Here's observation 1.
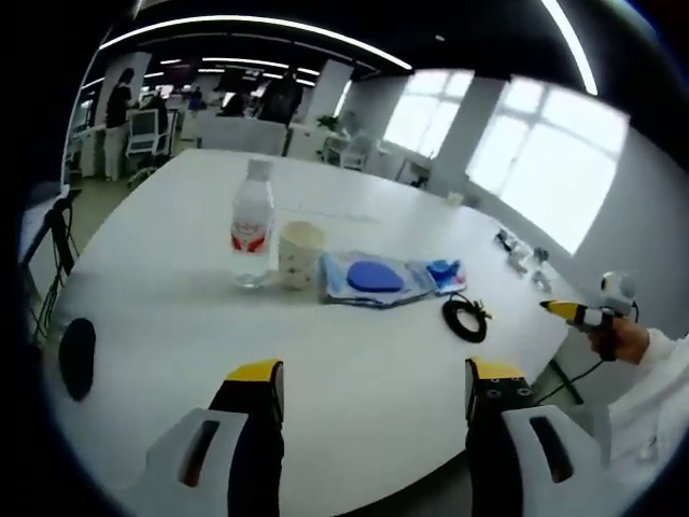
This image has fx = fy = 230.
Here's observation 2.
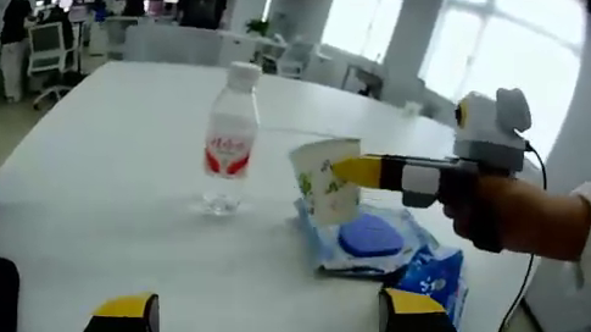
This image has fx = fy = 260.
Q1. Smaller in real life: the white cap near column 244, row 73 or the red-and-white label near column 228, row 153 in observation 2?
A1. the white cap

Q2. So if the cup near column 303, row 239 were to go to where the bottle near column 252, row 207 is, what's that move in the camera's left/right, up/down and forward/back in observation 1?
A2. 4.0 centimeters left, 3.0 centimeters up, 7.8 centimeters back

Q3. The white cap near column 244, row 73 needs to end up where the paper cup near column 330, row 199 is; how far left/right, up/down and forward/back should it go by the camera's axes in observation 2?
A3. 8.2 centimeters right, 11.7 centimeters down, 1.6 centimeters forward

